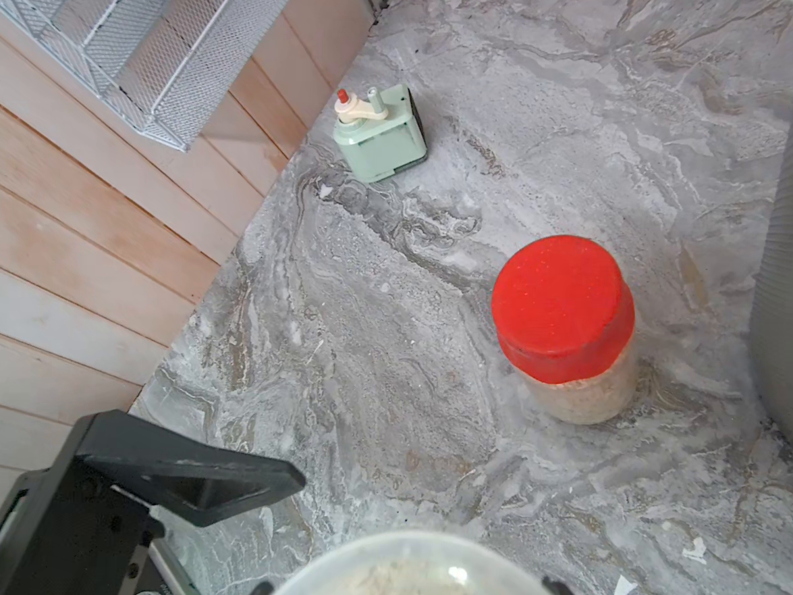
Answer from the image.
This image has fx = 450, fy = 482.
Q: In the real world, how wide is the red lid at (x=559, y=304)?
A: 6.6 centimetres
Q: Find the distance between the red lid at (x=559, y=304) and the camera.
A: 22.5 centimetres
